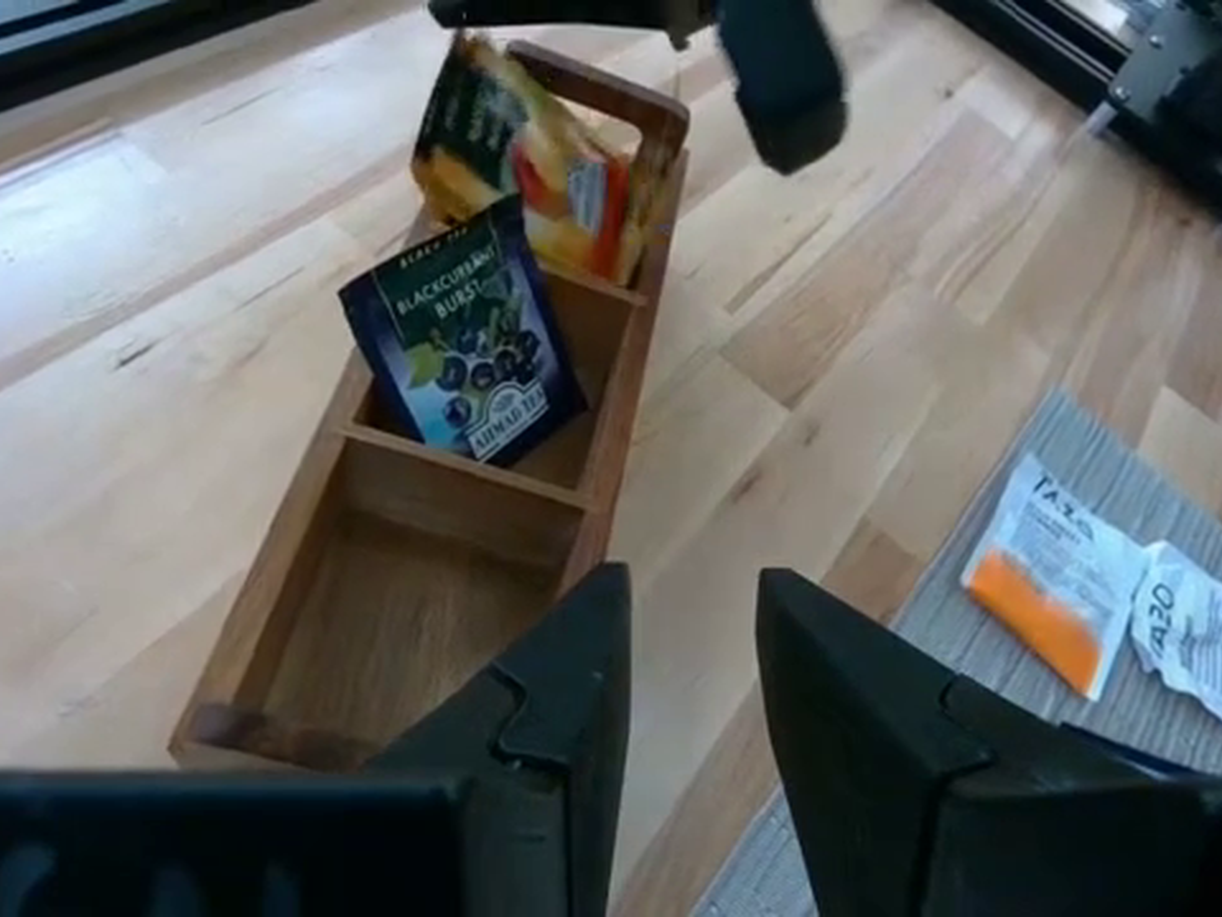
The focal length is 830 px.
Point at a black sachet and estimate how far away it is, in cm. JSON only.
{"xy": [464, 337], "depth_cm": 23.3}
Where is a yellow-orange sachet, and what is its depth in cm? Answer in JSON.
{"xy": [533, 174], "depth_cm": 26.0}
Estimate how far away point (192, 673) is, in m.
0.215
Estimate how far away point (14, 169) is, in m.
0.273
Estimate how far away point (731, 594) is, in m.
0.274
